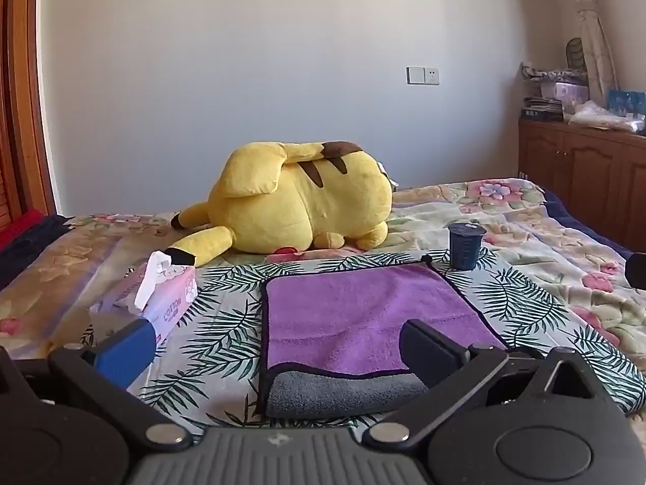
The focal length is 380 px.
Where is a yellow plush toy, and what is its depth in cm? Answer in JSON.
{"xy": [277, 196], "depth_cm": 69.6}
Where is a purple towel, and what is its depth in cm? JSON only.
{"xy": [328, 324], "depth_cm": 43.8}
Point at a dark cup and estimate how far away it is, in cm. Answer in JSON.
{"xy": [464, 234], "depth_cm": 53.7}
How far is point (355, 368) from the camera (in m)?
0.356
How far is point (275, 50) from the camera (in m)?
1.502
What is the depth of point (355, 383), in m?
0.316
